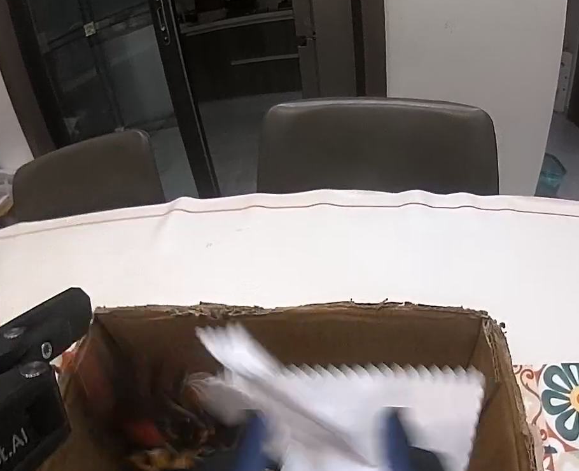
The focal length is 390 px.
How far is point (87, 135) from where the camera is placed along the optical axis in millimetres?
1690

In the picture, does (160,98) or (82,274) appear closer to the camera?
(82,274)

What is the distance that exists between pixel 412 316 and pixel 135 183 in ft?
1.942

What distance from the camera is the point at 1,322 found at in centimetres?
47.4

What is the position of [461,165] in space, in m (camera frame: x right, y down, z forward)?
(0.258, -0.117, 0.556)

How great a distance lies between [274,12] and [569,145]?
2.464 meters

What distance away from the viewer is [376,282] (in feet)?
1.381

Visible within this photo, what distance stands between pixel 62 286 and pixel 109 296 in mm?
110

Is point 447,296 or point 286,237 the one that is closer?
point 447,296

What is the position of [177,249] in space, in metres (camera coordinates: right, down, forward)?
(-0.154, 0.015, 0.525)

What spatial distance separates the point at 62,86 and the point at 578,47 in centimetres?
369.3

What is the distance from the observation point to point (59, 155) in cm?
66.7

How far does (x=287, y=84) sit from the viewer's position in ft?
10.717

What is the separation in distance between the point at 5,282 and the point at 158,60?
3.796 feet

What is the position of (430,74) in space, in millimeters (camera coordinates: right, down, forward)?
(444, -556, 1170)

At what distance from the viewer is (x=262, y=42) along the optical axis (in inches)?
120.98

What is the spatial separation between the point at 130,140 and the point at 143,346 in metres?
0.504

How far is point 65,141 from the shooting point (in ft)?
5.471

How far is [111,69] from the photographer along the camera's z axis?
4.745ft

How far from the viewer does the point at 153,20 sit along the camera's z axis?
1.261 metres

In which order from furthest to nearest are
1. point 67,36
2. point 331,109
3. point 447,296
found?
point 67,36 > point 331,109 > point 447,296

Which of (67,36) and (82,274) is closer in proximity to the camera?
(82,274)

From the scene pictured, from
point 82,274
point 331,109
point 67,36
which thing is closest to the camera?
point 82,274
